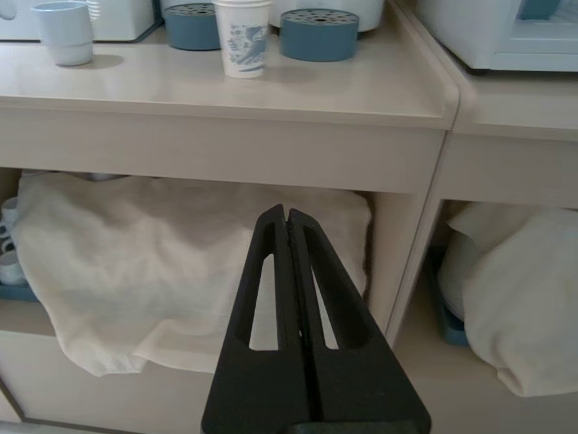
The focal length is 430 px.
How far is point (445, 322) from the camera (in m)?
0.841
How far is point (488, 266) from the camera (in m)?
0.715
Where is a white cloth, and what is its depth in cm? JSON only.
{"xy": [132, 242], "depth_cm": 80.6}
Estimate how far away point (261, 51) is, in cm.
55.8
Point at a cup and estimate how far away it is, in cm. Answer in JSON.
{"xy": [245, 51], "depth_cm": 54.7}
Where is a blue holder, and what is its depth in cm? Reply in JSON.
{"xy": [319, 30], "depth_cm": 61.1}
